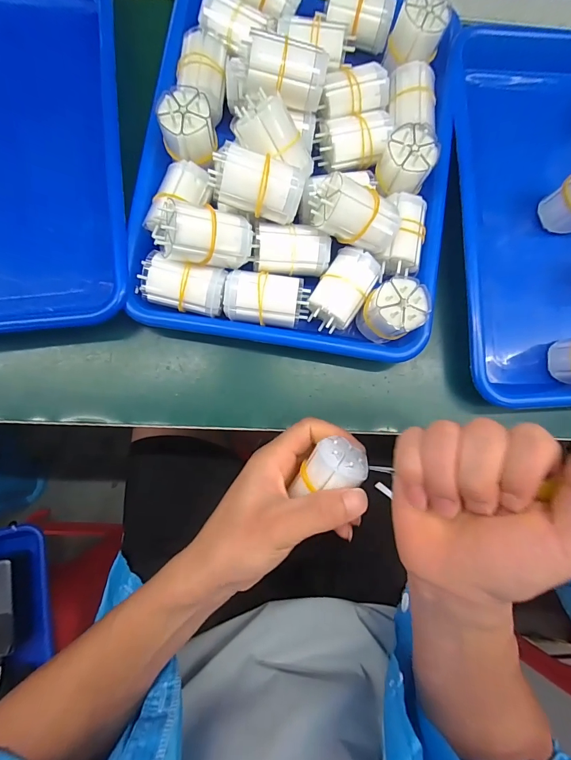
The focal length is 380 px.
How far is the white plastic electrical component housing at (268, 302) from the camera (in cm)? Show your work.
Opposite edges: (223, 294), (303, 303)
Real size ≈ 6.2 cm
Size in the image = √((303 - 223)² + (303 - 294)²) = 81 px
Depth = focal length × real size / size in the image = 380 × 6.2 / 81 = 29.1 cm
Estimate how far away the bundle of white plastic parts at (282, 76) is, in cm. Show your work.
Opposite edges: (247, 61), (325, 80)
Real size ≈ 5.9 cm
Size in the image = √((325 - 247)² + (80 - 61)²) = 80 px
Depth = focal length × real size / size in the image = 380 × 5.9 / 80 = 28.0 cm
